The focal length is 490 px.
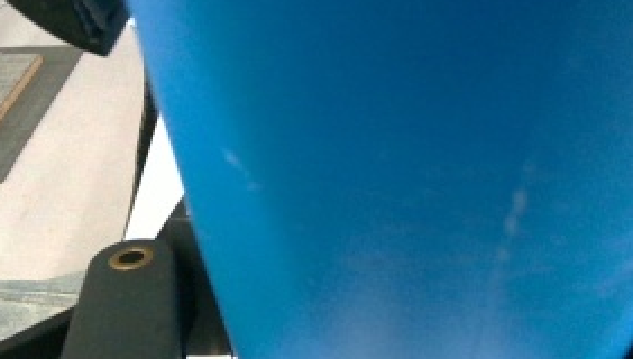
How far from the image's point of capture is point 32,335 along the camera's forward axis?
7.2 centimetres

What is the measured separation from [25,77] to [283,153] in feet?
5.60

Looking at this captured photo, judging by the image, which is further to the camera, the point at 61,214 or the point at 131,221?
the point at 61,214

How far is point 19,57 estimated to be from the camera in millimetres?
1545

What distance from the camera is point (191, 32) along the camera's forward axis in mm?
39

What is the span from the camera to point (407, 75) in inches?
1.50

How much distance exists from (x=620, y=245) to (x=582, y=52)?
0.03 metres

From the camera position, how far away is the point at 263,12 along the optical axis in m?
0.04

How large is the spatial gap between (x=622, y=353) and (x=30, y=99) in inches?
64.42

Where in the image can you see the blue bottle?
(436, 102)

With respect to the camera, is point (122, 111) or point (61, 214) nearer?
point (61, 214)

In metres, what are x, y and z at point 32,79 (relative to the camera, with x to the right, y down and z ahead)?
(-0.872, -0.309, 1.494)

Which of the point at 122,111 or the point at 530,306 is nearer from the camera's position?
the point at 530,306

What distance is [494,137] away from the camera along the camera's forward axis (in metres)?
0.04

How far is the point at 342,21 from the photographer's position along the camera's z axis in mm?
36

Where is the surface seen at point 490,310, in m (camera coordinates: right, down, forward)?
(0.020, 0.015, 0.057)

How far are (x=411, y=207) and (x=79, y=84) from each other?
162.5cm

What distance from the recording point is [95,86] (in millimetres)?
1464
